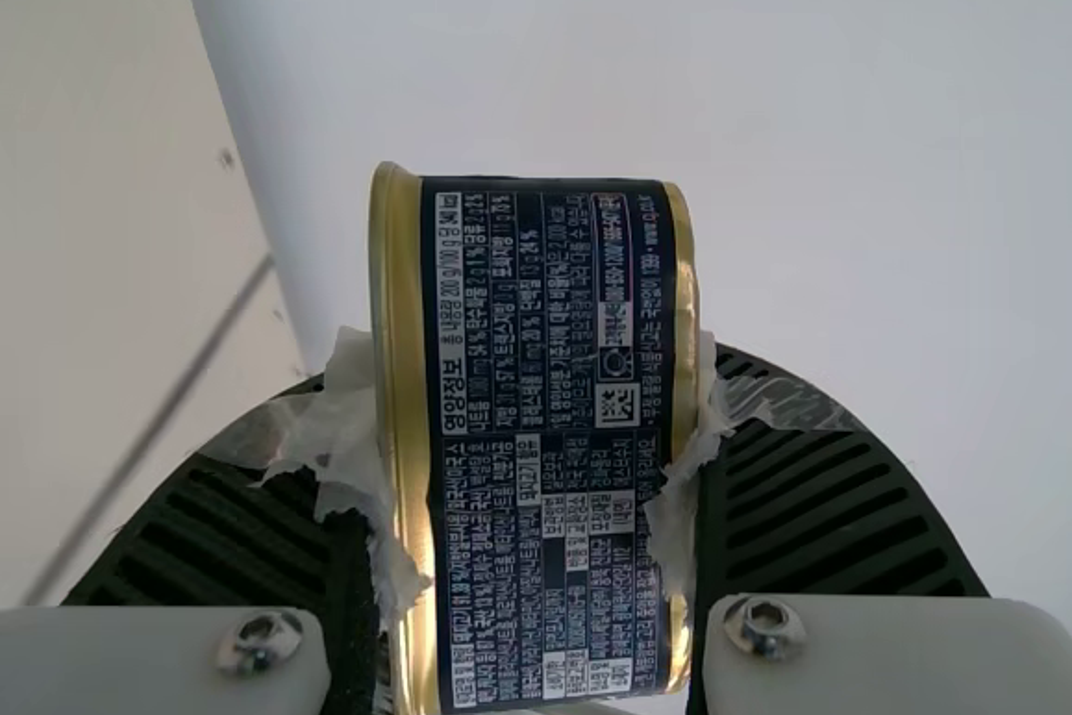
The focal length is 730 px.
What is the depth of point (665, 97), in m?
0.579
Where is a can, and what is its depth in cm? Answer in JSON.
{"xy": [537, 301], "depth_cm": 10.1}
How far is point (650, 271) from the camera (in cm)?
10.3
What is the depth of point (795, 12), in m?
0.502
